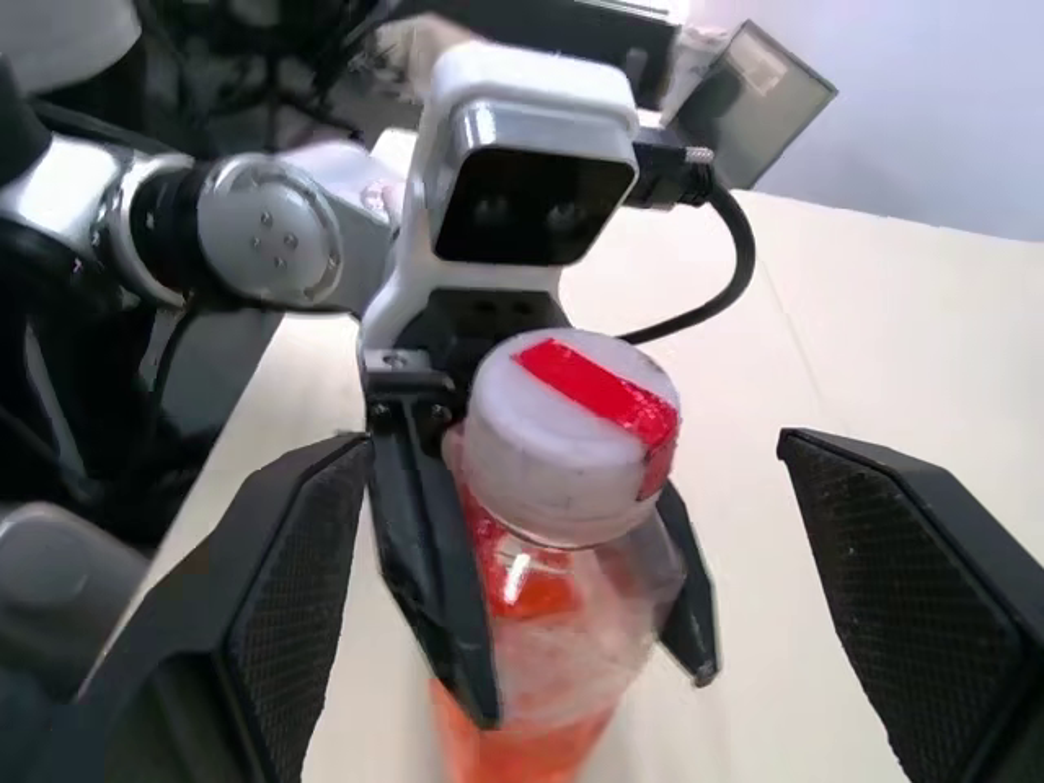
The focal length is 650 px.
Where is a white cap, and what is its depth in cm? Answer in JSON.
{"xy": [563, 472], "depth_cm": 10.1}
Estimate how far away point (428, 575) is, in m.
0.123
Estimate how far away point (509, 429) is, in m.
0.103
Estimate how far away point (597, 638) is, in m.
0.123
